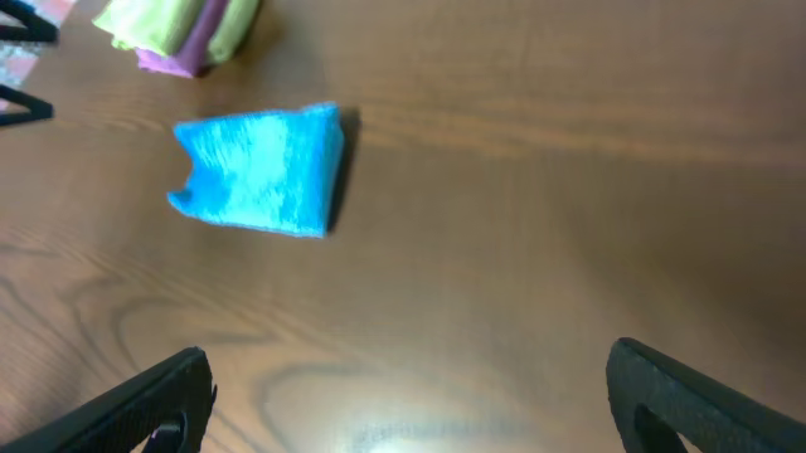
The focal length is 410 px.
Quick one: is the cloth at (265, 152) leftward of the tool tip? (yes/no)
Yes.
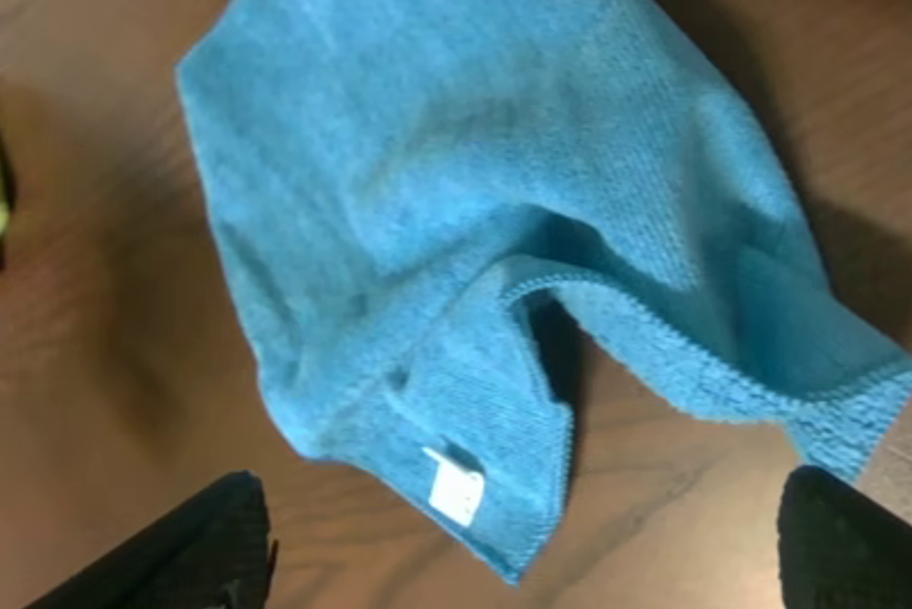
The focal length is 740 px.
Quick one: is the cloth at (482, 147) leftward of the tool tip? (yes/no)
Yes.
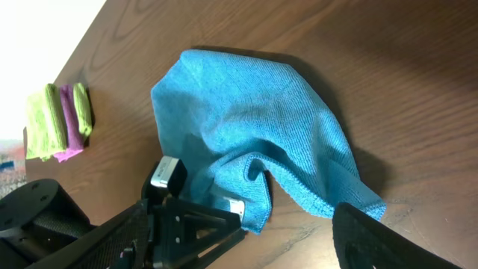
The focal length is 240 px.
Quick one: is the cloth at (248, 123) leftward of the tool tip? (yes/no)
No.
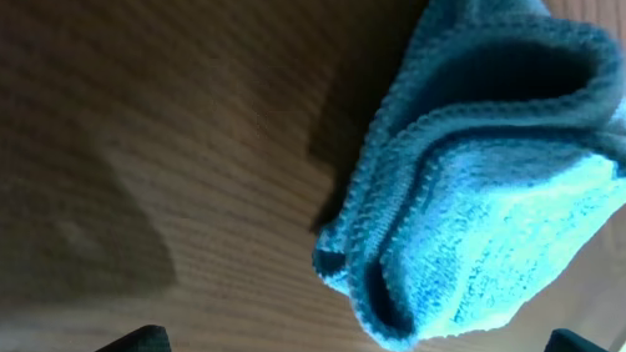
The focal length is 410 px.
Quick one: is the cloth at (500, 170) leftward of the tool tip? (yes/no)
No.
